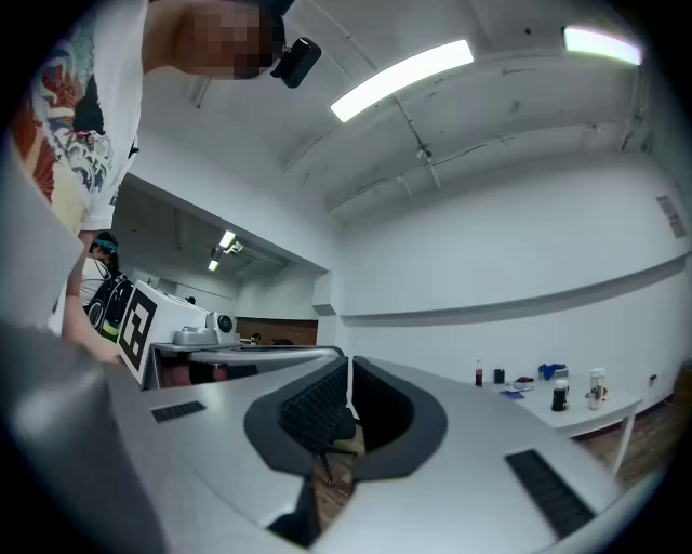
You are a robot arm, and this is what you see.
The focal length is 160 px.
1. what is distance of the spot at x=493, y=259 to the camera
A) 3.67 m B) 0.78 m C) 2.19 m D) 1.30 m
D
2. what is distance of the spot at x=321, y=171 to the camera
A) 3.97 m B) 13.05 m C) 7.20 m D) 2.19 m
D
3. what is distance of the spot at x=212, y=254 to the camera
A) 8.09 m B) 3.77 m
B
